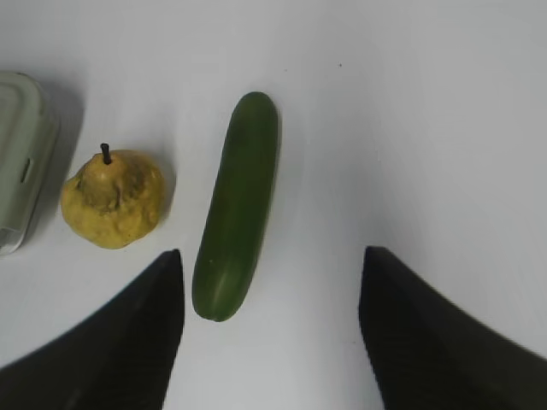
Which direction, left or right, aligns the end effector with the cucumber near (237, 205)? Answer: Left
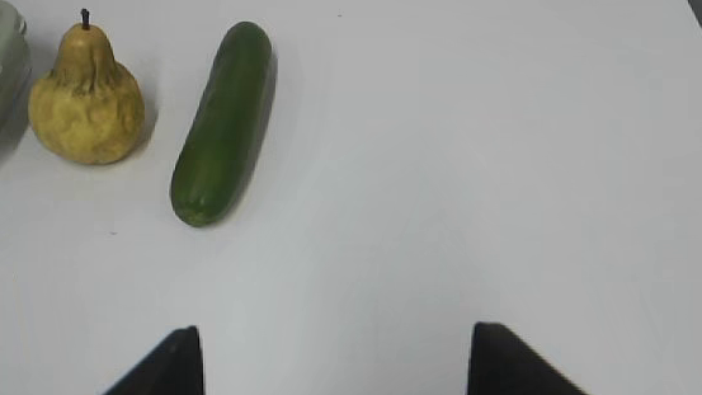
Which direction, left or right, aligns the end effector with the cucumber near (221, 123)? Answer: Left
